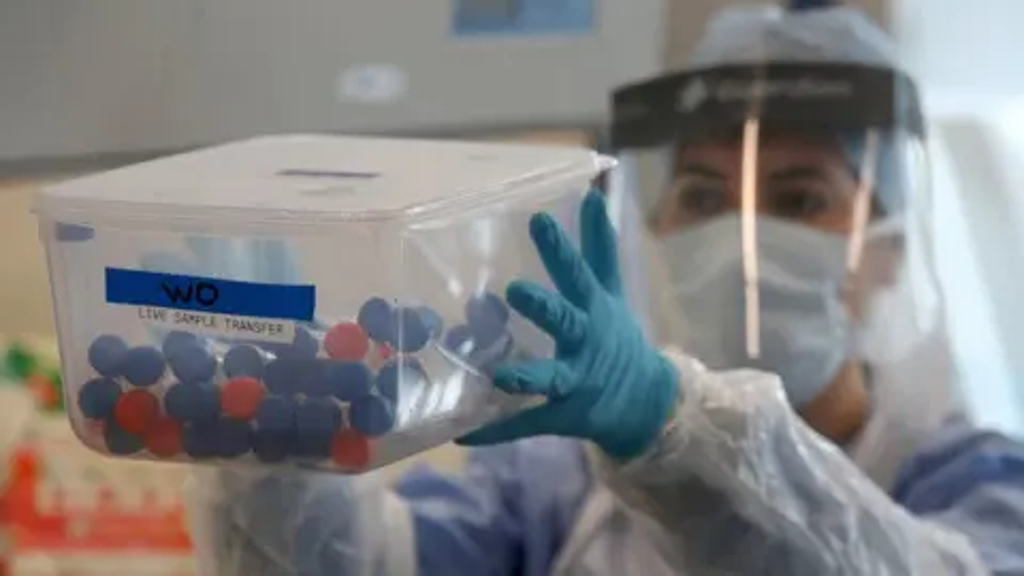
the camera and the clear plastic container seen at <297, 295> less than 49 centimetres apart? No
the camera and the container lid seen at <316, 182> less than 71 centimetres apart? No
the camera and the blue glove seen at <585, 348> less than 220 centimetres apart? Yes
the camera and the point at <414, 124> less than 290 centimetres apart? Yes
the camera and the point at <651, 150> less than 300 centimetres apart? Yes
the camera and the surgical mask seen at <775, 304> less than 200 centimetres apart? Yes
